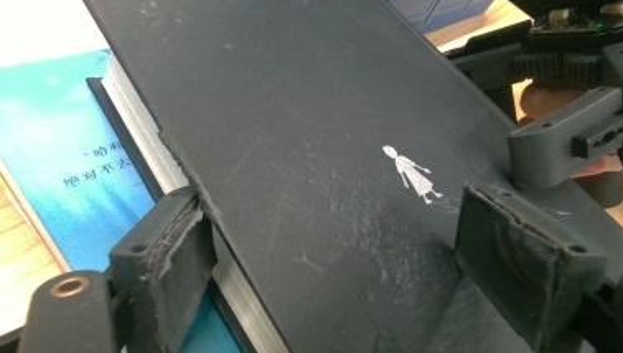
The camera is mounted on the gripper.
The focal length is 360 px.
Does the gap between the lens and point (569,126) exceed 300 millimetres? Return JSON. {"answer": false}
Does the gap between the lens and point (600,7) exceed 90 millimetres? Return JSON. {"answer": true}
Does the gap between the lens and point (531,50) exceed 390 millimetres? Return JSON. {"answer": false}
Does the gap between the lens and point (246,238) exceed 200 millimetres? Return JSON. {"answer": false}
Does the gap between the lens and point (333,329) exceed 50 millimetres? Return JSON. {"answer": true}
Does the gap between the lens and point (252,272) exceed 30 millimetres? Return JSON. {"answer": true}
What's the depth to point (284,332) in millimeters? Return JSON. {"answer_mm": 71}
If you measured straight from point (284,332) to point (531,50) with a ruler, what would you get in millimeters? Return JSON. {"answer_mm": 200}
